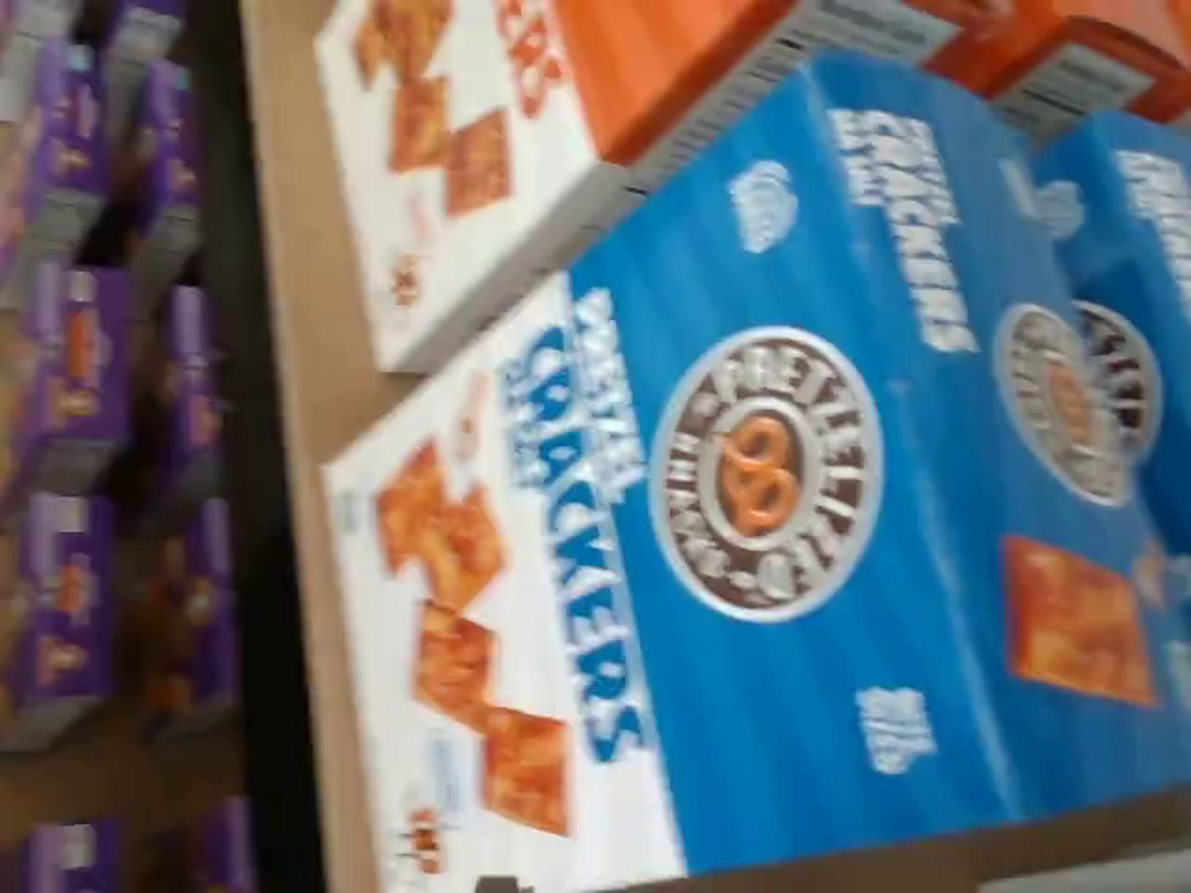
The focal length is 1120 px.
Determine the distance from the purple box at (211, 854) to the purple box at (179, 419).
12.6 inches
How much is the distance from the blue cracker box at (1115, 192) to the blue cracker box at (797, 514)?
5.5 inches
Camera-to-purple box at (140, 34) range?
38.2 inches
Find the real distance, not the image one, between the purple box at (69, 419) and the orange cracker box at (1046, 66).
27.4 inches
